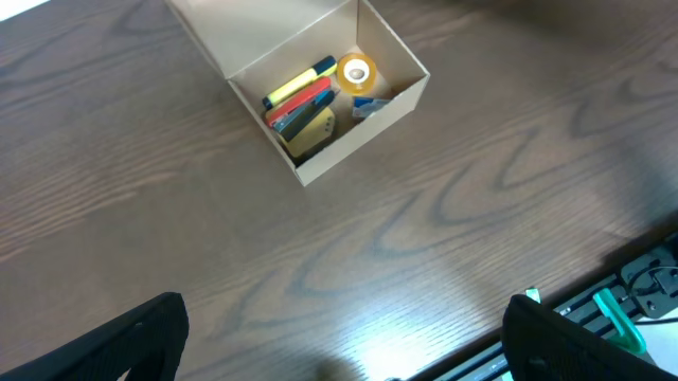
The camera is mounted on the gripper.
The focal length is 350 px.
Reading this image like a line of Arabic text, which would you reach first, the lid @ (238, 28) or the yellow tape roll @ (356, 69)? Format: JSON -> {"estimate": "the yellow tape roll"}
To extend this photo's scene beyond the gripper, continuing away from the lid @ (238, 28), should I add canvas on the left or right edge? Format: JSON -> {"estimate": "right"}
